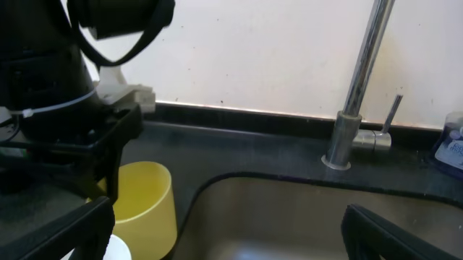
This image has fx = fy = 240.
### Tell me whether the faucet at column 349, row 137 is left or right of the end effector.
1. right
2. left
1. right

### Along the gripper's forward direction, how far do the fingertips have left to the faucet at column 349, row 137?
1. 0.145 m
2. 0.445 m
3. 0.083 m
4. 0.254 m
4. 0.254 m

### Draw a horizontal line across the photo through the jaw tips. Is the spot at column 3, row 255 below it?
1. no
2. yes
2. yes

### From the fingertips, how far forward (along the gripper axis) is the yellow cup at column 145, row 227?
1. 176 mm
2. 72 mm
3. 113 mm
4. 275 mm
2. 72 mm

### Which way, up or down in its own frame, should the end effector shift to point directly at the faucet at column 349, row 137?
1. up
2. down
2. down

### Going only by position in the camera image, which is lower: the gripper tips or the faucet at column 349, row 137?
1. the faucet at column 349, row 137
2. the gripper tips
2. the gripper tips

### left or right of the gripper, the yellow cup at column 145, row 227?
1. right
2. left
2. left

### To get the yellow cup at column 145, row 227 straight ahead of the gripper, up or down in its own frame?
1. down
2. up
1. down

